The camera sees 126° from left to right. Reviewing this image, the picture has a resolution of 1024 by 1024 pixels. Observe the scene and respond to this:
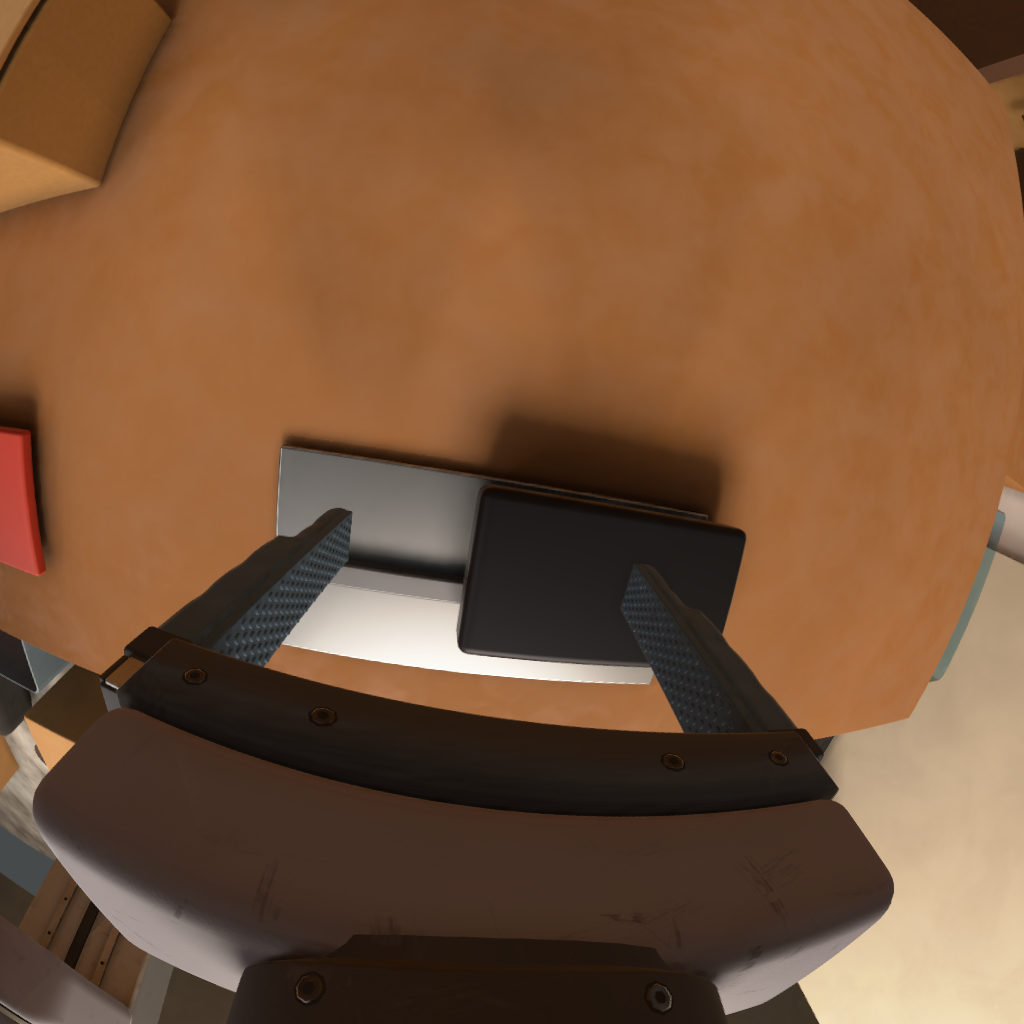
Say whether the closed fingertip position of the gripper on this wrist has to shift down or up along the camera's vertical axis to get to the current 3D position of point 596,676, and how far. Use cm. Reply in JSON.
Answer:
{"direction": "down", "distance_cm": 9.0}

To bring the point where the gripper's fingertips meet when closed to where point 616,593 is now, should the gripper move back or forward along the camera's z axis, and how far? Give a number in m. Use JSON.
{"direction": "forward", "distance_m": 0.035}

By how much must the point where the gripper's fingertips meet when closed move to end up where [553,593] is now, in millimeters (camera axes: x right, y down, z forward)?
(31, 19, 30)

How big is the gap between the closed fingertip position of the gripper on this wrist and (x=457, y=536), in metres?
0.059

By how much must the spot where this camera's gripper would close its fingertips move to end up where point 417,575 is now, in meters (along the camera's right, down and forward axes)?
(-0.044, 0.013, 0.049)

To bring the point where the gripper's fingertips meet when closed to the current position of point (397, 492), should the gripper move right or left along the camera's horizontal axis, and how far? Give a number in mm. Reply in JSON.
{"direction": "left", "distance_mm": 53}

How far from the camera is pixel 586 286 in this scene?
0.235 metres

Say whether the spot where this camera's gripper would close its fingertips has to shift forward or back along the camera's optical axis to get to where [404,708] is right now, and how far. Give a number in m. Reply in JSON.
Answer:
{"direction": "back", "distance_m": 0.135}

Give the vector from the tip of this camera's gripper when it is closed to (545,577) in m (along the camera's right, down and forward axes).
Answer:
(0.027, 0.011, 0.028)

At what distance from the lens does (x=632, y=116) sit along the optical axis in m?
0.204

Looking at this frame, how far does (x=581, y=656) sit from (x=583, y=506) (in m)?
0.082

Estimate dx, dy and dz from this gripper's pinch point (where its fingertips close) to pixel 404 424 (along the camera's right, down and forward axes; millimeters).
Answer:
(-49, -70, 39)

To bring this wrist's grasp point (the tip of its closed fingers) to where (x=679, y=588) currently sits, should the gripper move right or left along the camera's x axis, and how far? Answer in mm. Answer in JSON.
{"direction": "right", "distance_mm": 103}

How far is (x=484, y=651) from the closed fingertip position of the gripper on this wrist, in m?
0.058

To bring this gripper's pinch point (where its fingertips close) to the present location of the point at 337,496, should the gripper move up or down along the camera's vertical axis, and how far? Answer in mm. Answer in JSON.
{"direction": "up", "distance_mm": 31}

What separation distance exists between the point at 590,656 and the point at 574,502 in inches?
3.36

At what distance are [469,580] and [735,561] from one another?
0.505ft

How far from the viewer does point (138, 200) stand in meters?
0.179

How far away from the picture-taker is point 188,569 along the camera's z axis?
25.2 cm

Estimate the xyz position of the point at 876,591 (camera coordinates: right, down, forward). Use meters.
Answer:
(0.331, 0.072, 0.329)
